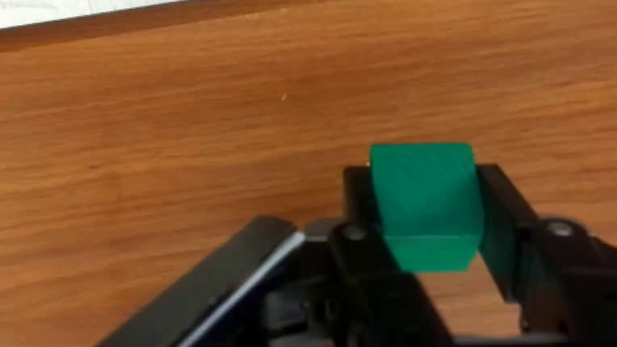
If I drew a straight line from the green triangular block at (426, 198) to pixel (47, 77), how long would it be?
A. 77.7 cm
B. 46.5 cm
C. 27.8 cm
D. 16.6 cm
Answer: D
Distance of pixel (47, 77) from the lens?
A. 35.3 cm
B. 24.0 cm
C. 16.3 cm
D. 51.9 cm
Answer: B
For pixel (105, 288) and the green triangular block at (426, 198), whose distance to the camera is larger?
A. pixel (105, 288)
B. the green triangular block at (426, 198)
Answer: A
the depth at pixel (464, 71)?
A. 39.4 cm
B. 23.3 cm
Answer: B
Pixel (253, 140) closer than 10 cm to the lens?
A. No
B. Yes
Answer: A
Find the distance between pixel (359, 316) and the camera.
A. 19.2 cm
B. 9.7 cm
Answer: B
